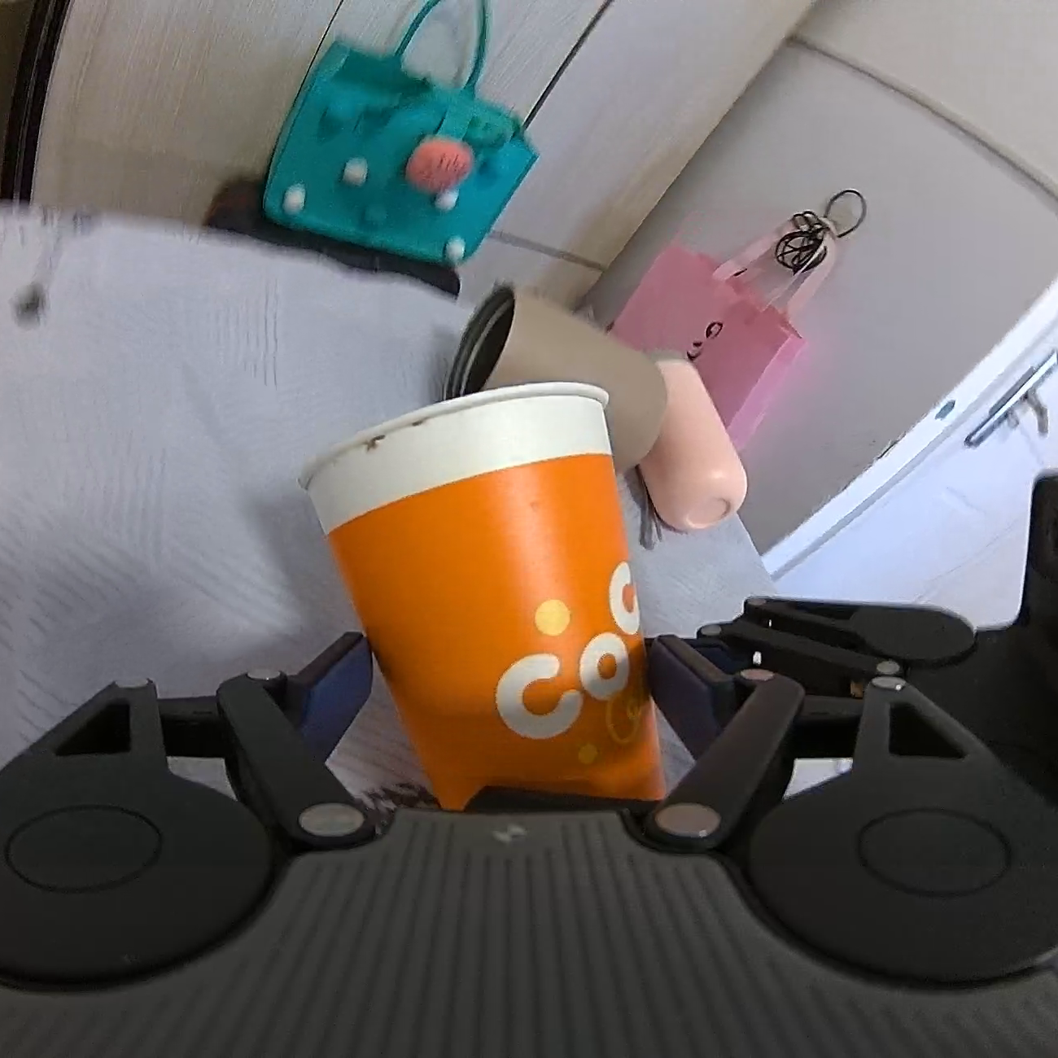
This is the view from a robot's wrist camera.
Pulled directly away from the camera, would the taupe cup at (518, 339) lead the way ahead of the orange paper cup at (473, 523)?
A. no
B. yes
B.
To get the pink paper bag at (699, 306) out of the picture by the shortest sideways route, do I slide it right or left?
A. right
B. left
A.
